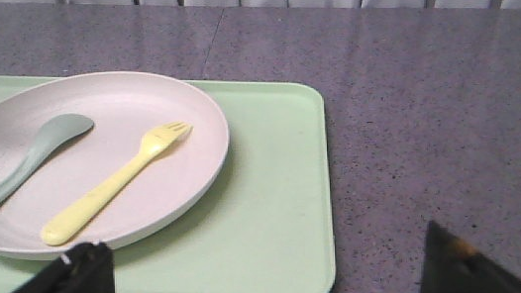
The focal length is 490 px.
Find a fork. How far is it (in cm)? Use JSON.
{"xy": [57, 231], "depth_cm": 35.1}
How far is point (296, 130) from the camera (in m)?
0.447
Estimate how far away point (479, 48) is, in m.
0.576
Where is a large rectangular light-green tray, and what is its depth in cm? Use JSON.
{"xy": [250, 252], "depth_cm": 33.4}
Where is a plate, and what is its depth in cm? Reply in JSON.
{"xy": [126, 102], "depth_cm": 47.1}
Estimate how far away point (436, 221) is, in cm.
35.8
